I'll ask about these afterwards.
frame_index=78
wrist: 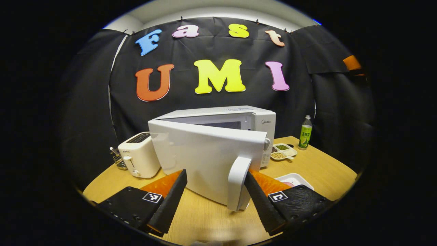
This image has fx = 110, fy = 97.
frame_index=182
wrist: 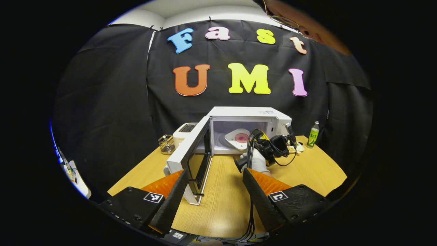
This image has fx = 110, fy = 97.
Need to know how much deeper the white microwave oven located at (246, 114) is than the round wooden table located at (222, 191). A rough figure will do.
Around 16cm, I think.
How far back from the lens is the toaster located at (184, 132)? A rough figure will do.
Estimated at 54cm.
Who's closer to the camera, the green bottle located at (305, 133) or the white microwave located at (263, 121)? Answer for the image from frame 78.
The white microwave is closer to the camera.
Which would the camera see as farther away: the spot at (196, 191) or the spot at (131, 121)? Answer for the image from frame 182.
I think the spot at (131, 121).
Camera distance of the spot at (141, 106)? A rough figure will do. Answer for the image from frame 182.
Maybe 73cm.
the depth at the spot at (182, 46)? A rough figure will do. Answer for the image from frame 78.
Its depth is about 61cm.
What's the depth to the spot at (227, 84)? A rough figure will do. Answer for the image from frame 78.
The spot at (227, 84) sits about 72cm away.
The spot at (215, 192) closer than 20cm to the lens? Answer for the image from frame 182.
No
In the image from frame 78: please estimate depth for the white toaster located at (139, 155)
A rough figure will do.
Looks like 31cm.
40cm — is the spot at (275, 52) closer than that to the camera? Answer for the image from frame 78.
No
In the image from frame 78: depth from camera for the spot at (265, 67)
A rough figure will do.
Maybe 70cm.
